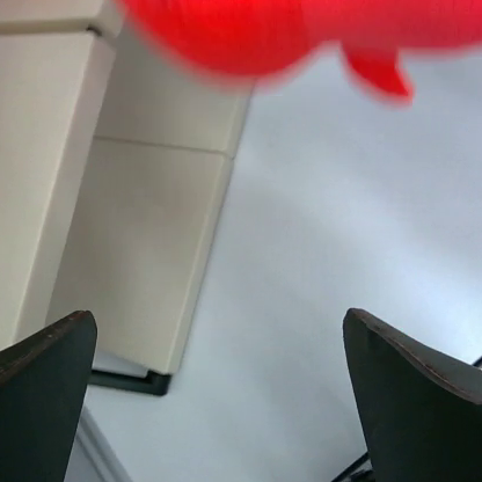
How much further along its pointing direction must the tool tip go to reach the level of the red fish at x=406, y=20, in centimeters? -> Roughly 8.8 cm.
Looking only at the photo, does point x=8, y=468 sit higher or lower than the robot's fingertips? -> Lower.
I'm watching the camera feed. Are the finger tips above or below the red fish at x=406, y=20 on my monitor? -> Below.
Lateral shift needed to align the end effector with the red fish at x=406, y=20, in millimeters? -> Right by 66 mm.
